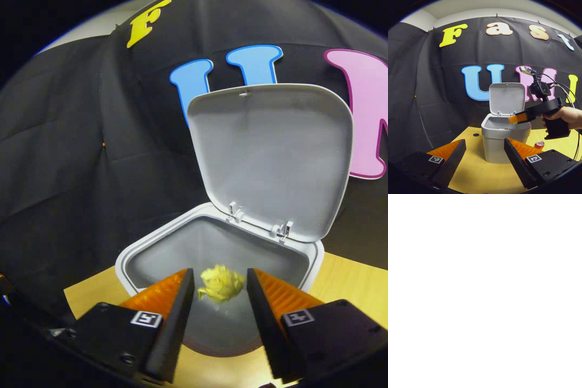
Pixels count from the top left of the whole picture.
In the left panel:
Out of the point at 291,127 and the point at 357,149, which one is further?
the point at 357,149

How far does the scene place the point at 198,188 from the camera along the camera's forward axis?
595mm

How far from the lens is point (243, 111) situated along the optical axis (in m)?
0.16

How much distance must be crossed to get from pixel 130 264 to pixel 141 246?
0.03 metres

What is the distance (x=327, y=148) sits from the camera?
0.12m

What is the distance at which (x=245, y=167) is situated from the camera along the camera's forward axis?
20.4 cm

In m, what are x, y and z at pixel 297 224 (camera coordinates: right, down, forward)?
(0.130, 0.045, 0.188)

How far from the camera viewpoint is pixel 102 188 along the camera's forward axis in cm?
69.4

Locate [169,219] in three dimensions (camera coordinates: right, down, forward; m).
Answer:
(-0.109, 0.126, 0.744)

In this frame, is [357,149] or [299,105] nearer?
[299,105]

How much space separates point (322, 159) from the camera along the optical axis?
12.5 centimetres

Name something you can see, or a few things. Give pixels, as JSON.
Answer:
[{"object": "crumpled paper", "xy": [221, 283]}, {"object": "bin", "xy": [212, 253]}]

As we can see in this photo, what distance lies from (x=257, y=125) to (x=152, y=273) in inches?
10.86

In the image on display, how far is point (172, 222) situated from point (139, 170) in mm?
388

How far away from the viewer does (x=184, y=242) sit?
0.961ft

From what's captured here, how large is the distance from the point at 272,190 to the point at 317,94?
13.5 centimetres

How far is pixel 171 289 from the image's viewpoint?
0.10 meters

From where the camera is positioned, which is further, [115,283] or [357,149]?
[115,283]
